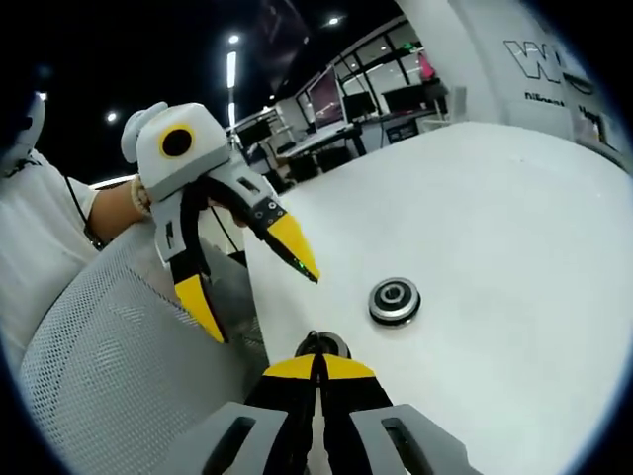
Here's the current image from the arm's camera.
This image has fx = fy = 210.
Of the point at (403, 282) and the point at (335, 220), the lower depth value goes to the point at (403, 282).
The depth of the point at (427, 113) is 145 cm.
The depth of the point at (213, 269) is 29 cm.
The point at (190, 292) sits 12 cm from the camera.
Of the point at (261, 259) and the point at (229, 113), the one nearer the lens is the point at (261, 259).
